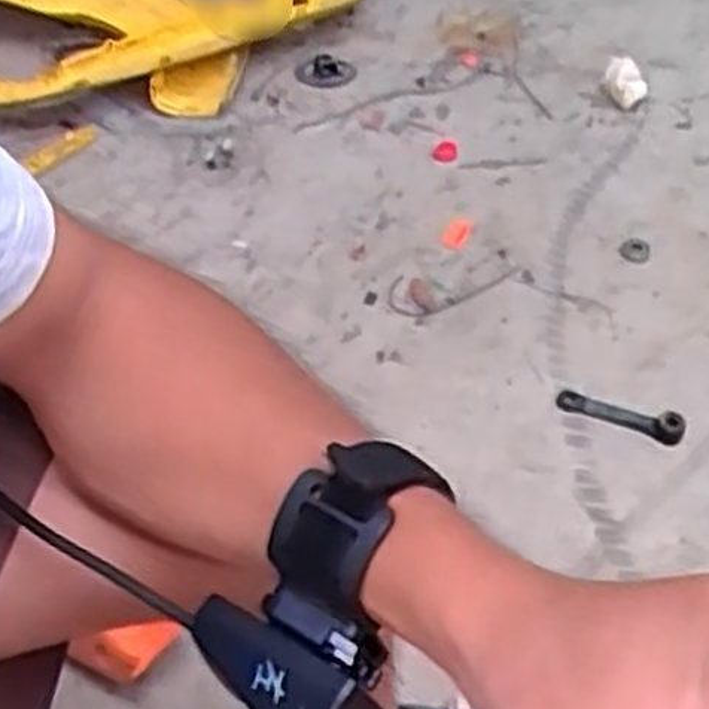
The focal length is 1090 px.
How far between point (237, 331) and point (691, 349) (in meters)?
0.815

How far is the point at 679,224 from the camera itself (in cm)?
126.3

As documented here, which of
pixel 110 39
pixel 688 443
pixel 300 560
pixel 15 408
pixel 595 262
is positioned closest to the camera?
pixel 300 560

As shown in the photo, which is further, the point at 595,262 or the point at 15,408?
the point at 595,262

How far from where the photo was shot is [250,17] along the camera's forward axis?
4.927ft

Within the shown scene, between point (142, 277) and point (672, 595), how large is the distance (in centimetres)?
22.5

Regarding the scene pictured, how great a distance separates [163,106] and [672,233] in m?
0.648

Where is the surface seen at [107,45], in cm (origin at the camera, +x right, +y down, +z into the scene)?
(-31.6, -39.6, 139.6)

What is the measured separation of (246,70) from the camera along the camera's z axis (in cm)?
143.0

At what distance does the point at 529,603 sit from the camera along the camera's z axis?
311 mm

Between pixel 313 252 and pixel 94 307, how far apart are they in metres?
0.826

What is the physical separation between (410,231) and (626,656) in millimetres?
978

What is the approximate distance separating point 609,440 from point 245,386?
0.733m

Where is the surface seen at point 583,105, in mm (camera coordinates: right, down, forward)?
(299, -326, 1408)

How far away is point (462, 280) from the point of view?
46.98 inches

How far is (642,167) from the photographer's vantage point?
1346 mm

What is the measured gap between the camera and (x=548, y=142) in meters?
1.354

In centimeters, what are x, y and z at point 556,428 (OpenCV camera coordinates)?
(19.8, 7.2, 106.9)

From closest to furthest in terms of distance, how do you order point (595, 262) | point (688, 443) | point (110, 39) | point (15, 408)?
1. point (15, 408)
2. point (688, 443)
3. point (595, 262)
4. point (110, 39)

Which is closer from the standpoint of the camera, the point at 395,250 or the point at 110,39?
the point at 395,250

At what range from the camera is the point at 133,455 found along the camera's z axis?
0.388m

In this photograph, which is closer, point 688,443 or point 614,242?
point 688,443

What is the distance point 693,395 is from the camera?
107.2cm
